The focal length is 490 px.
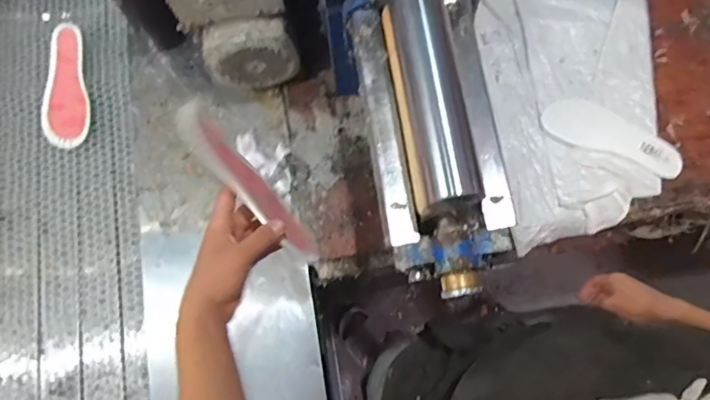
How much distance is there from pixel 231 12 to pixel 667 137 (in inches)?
26.93

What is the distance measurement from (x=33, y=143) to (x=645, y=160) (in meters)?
0.993

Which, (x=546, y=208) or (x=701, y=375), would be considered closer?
(x=701, y=375)

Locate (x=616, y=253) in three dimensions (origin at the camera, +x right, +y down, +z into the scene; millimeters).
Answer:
(737, 151, 1376)

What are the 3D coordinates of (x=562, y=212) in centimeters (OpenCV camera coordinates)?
(31.2, 1.9, 73.3)

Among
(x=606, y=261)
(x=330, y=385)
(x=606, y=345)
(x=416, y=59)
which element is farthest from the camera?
(x=606, y=261)

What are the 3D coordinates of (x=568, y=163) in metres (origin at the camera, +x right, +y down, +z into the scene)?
(0.329, -0.056, 0.750)

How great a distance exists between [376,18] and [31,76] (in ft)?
2.210

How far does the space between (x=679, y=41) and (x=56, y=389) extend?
113.2 cm

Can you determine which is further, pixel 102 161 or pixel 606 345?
pixel 102 161

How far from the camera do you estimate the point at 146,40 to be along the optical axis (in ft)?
2.708

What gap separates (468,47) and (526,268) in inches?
40.33

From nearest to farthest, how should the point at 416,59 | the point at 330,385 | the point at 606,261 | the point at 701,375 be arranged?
the point at 701,375 < the point at 416,59 < the point at 330,385 < the point at 606,261

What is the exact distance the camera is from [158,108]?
0.799 meters

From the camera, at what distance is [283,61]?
71.0cm

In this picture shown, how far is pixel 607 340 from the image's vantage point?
0.380 m

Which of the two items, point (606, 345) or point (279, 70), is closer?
point (606, 345)

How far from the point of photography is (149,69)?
81.0cm

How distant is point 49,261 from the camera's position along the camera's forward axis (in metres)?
0.778

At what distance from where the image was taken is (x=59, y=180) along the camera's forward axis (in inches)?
31.80

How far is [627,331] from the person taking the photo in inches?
15.06

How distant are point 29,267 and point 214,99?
397 mm

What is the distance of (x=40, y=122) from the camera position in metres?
0.828
